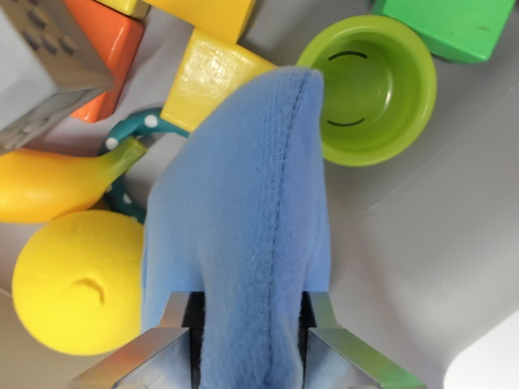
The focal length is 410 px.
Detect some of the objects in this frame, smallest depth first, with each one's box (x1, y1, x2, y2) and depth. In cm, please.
- green block: [373, 0, 515, 63], 15.2 cm
- yellow ball: [12, 211, 144, 356], 15.3 cm
- orange block: [65, 0, 144, 122], 16.2 cm
- yellow block: [161, 28, 276, 132], 16.7 cm
- toy banana: [0, 138, 147, 223], 16.9 cm
- green cup: [298, 15, 437, 166], 18.3 cm
- teal polka dot ring: [99, 108, 189, 223], 18.3 cm

